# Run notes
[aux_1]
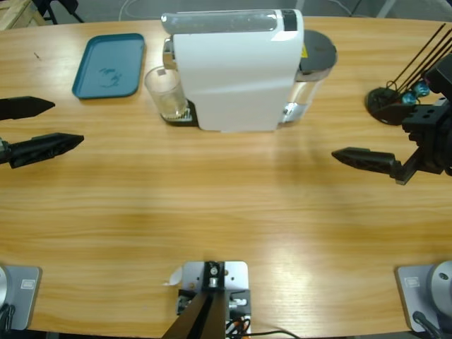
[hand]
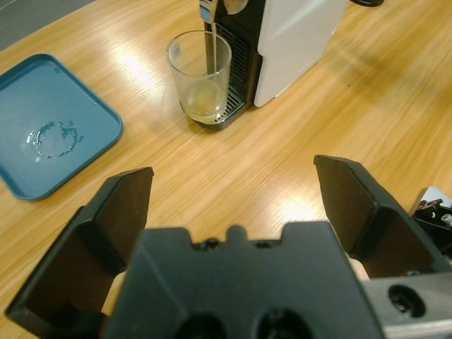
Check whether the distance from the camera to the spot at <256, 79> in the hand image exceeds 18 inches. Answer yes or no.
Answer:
No
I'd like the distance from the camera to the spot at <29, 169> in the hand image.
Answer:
11.3 inches
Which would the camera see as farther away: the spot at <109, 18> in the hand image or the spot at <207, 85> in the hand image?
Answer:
The spot at <109, 18> in the hand image
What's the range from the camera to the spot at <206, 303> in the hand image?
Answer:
1.7 inches
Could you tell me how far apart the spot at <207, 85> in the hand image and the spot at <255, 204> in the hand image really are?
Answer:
6.4 inches
